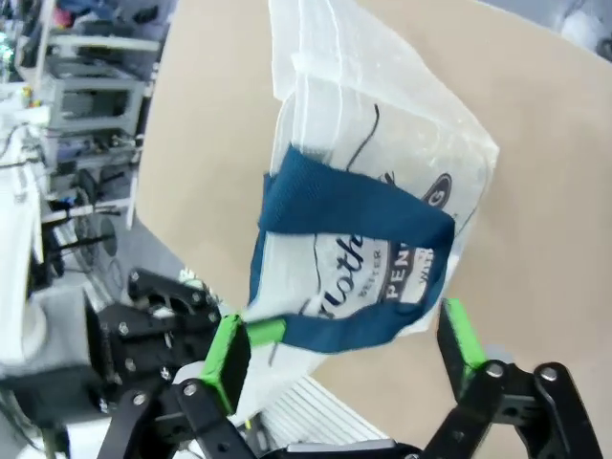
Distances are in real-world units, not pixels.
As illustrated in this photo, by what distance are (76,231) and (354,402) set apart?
345.6 centimetres

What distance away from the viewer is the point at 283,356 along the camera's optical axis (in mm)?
261

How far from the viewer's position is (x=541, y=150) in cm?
29.8

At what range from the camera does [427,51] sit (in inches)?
13.49

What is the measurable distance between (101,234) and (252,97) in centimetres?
280.2

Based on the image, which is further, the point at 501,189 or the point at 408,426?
the point at 408,426

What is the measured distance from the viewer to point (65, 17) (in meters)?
1.875

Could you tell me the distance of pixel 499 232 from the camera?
344 mm

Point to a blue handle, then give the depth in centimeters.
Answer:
(354, 205), 18.1 centimeters

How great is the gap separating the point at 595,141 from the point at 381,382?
427mm

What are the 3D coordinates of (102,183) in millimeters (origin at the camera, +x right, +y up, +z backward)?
(-1520, 404, -2239)

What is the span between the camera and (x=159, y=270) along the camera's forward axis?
2.199 meters

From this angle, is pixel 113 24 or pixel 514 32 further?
pixel 113 24

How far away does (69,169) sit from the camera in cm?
178.5

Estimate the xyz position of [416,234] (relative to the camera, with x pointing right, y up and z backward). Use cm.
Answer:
(7.8, 0.2, -23.7)

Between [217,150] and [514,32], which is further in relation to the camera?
[217,150]

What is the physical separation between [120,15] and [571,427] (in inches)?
121.61

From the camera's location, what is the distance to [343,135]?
159mm
